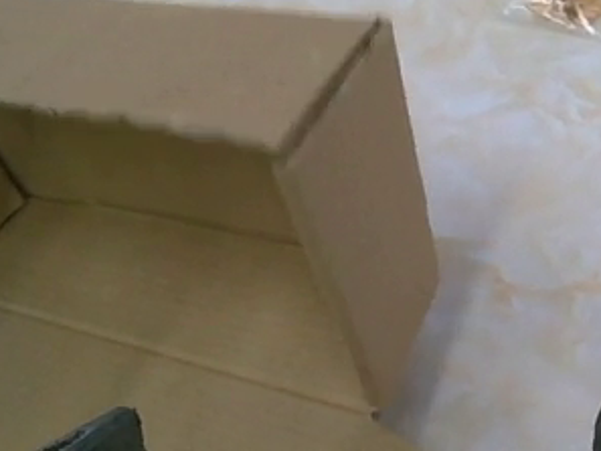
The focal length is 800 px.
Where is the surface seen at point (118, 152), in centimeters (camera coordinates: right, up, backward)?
(-6.1, 2.4, -28.1)

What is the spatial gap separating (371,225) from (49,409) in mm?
142

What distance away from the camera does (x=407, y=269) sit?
0.230m

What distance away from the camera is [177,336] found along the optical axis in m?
0.280

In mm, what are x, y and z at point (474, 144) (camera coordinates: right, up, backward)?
(64, 30, -293)

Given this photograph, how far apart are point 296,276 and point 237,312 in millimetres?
24

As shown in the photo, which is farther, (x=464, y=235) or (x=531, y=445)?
(x=464, y=235)

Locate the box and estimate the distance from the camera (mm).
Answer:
[150,229], 304 mm

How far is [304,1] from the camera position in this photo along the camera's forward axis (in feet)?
1.159

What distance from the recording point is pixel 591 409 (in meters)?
0.230

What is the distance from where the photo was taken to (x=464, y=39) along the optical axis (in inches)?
12.62

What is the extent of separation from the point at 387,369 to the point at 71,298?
129mm

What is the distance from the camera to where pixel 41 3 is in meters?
0.235

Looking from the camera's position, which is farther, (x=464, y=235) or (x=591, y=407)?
(x=464, y=235)

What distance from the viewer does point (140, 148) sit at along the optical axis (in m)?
0.274

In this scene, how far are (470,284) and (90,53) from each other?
136 millimetres

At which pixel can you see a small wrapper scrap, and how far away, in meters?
(565, 3), 0.318 meters

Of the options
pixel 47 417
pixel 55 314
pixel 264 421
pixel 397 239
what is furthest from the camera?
pixel 55 314

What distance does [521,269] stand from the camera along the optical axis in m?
0.261
